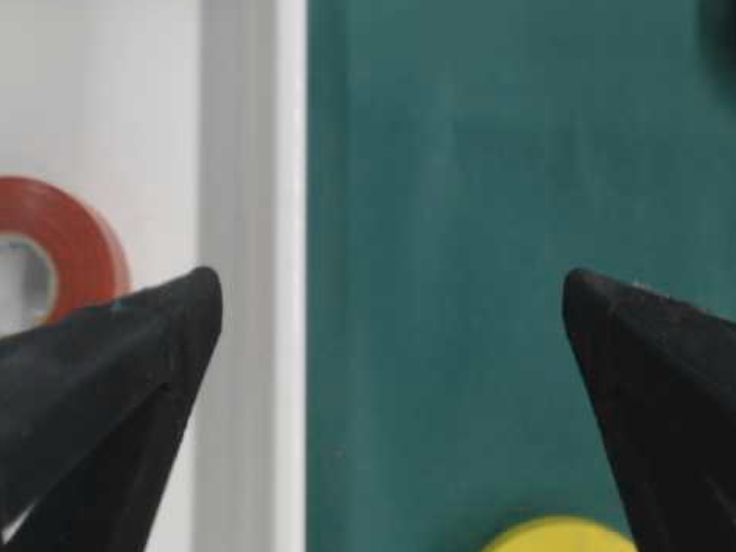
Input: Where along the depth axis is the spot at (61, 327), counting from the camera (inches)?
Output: 5.0 in
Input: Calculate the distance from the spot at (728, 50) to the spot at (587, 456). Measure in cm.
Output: 15.2 cm
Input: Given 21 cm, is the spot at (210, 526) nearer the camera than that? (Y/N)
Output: N
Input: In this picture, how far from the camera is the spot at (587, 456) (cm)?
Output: 34.0 cm
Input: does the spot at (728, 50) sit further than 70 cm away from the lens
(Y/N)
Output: N
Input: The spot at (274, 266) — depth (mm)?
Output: 307 mm
